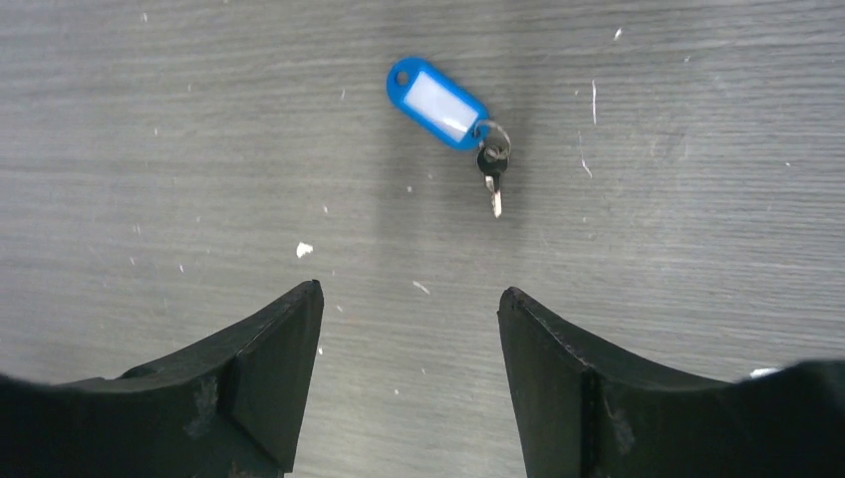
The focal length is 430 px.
The separation between the fingertips and the blue key near (423, 94) measures 9 centimeters.
